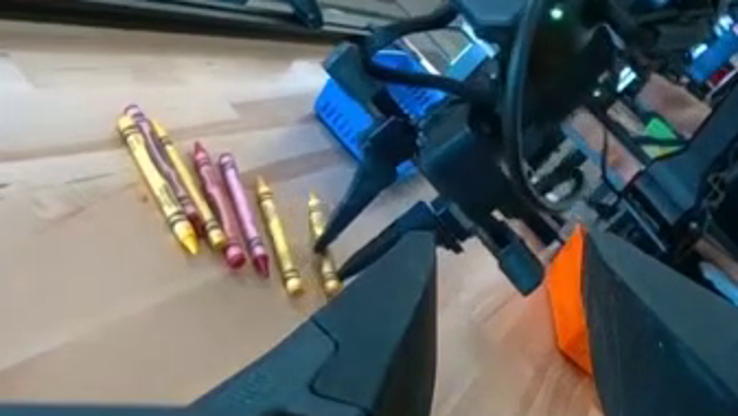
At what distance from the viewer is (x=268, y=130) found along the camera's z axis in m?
0.512

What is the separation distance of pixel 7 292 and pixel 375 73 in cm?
20.4

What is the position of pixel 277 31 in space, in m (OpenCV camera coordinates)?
(-0.080, -0.157, 0.631)

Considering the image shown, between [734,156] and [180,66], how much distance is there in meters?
0.506

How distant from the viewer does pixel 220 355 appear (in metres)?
0.334

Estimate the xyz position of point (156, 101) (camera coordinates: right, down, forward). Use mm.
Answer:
(-126, -65, 439)

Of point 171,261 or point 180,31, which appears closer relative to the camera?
point 171,261

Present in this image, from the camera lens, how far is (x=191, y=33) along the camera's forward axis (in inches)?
20.97

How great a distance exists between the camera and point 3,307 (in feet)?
0.923

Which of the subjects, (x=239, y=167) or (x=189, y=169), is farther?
(x=239, y=167)

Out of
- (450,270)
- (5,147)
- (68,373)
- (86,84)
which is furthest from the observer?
(450,270)

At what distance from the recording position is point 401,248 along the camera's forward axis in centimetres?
9.8

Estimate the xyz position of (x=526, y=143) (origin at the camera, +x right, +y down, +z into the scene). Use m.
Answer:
(0.088, -0.036, 0.387)

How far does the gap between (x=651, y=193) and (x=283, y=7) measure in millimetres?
409

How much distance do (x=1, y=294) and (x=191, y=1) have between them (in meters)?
0.316

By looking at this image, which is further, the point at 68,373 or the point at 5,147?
the point at 5,147

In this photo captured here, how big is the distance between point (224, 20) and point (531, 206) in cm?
31.5

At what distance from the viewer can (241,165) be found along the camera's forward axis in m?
0.455

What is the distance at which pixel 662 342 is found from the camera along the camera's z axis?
74 mm

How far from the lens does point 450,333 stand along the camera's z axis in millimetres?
485

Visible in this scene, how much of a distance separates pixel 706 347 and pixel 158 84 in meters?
0.430

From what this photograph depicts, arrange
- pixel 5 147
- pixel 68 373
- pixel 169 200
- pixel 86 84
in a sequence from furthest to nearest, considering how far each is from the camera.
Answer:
pixel 86 84, pixel 169 200, pixel 5 147, pixel 68 373

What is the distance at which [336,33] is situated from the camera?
721 millimetres
